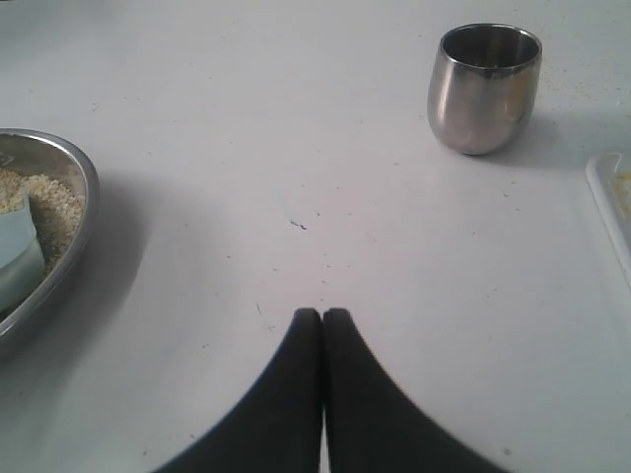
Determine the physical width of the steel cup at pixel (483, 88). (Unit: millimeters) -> approximately 70 millimeters
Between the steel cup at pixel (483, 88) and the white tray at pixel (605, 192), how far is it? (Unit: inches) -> approximately 4.2 inches
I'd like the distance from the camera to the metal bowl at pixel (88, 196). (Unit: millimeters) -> approximately 304 millimeters
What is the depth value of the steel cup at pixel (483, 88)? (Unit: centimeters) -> approximately 31.4 centimeters
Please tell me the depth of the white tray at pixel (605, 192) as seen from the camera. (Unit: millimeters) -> approximately 320 millimeters
